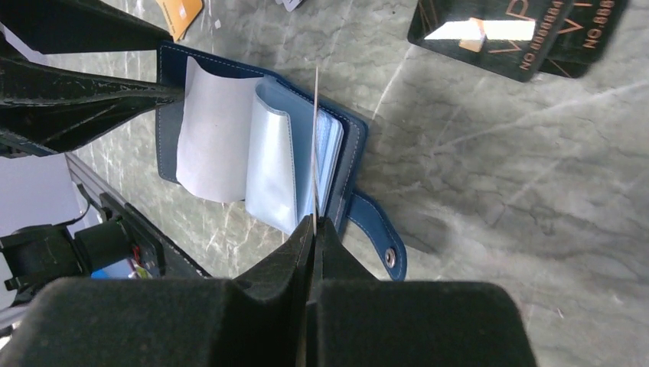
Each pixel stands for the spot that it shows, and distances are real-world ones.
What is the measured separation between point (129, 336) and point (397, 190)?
154 mm

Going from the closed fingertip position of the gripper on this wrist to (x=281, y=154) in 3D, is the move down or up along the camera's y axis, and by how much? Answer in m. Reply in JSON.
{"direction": "up", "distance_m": 0.035}

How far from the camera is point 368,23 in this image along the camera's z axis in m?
0.158

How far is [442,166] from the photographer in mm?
154

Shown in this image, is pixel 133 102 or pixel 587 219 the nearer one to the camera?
pixel 587 219

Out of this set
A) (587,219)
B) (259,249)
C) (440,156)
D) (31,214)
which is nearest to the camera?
(587,219)

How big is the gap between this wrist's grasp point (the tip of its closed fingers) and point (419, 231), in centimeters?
5.8

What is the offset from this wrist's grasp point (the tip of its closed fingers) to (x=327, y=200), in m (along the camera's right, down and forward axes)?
(0.004, -0.008, 0.044)

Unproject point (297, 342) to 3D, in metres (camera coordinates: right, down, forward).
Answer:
(-0.006, 0.030, 0.062)

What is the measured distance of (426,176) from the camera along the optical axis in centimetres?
16.1

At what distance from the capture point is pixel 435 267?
0.173 m

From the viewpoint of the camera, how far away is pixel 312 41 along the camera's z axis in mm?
182

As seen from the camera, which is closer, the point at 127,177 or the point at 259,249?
the point at 259,249

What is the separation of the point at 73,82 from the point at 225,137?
0.265 feet

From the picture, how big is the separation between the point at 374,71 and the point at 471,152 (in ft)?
0.198

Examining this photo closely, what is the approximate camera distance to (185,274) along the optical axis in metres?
0.415

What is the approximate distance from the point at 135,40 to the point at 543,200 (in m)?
0.239

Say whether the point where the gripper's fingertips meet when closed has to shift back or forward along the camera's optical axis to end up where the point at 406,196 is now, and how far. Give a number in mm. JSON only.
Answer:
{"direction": "forward", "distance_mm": 23}

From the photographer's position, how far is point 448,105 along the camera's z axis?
0.474 ft

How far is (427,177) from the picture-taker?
16.1cm

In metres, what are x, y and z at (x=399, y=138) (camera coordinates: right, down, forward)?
(0.034, -0.021, 0.165)

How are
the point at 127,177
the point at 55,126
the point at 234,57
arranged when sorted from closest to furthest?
the point at 55,126 → the point at 234,57 → the point at 127,177

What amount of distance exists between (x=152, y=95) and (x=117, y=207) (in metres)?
0.390

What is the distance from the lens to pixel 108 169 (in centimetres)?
51.0

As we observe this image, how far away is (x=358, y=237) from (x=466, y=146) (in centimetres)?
8.7

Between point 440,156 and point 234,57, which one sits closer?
point 440,156

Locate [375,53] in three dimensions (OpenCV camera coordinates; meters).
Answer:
(0.022, -0.062, 0.160)
